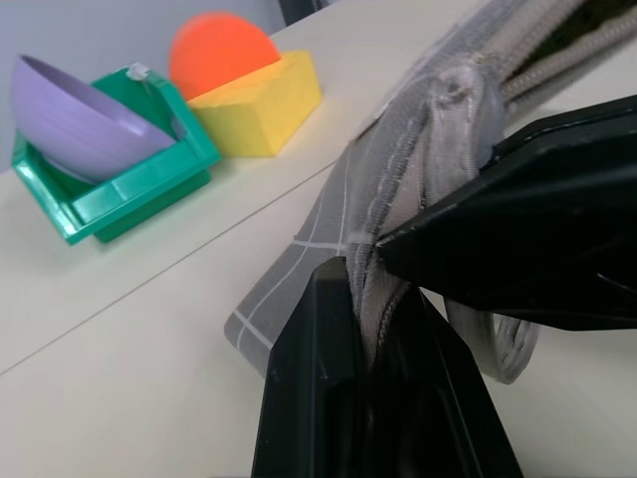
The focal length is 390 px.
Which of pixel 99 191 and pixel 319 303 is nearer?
pixel 319 303

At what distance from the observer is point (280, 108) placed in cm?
33.6

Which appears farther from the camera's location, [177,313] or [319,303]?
[177,313]

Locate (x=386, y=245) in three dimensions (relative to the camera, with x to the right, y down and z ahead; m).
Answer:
(0.011, 0.001, 0.066)

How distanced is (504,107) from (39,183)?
305mm

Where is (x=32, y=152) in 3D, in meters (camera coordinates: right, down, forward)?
(-0.213, -0.064, 0.290)

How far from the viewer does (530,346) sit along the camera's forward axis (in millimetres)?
98

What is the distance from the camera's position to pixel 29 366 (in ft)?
0.786

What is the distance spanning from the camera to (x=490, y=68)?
65 millimetres

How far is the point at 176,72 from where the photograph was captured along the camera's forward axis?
34.4 cm

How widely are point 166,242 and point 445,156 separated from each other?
0.270 metres

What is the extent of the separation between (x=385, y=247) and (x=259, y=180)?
27.0 centimetres

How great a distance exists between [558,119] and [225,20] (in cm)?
33.8

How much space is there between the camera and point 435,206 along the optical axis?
6.2 cm

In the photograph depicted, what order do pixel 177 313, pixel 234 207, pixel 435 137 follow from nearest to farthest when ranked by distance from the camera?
pixel 435 137
pixel 177 313
pixel 234 207

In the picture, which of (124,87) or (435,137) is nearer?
(435,137)

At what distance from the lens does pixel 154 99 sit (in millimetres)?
349

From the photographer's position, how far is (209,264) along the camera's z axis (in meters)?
0.267

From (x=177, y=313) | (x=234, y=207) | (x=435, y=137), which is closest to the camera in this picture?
(x=435, y=137)

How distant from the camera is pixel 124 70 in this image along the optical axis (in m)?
0.379

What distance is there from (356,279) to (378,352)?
0.013m

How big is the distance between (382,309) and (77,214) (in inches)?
11.00

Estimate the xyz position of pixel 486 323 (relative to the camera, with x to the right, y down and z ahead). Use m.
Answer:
(0.032, 0.016, 0.076)
